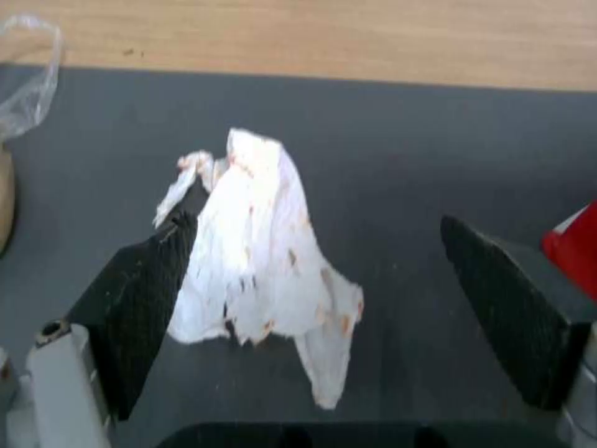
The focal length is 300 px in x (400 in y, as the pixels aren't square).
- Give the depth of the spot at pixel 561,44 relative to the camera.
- Maybe 0.330 m.
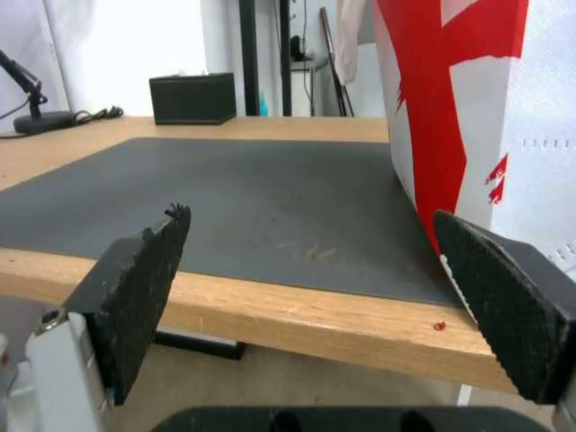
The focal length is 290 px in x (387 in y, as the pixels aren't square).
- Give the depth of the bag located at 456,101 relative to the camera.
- Maybe 0.199 m.
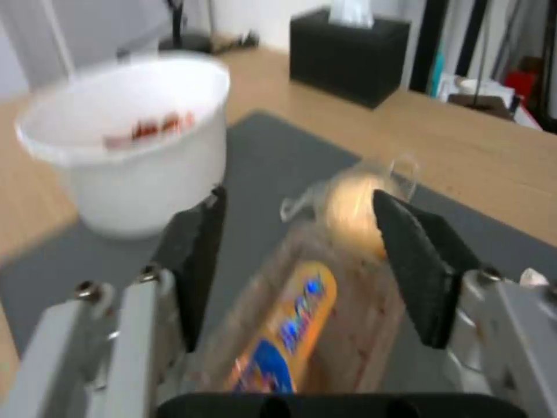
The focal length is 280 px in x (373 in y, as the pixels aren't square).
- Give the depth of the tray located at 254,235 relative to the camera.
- Maybe 0.325 m.
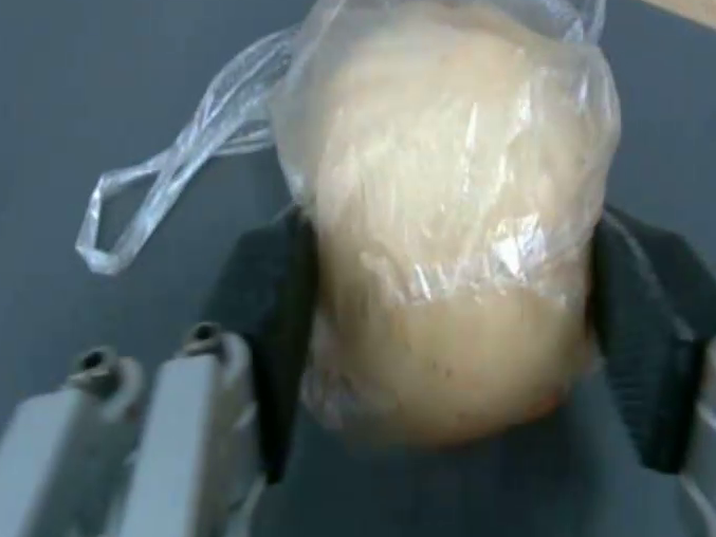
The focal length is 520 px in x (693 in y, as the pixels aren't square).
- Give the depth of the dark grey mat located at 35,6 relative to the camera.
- Maybe 0.175 m.
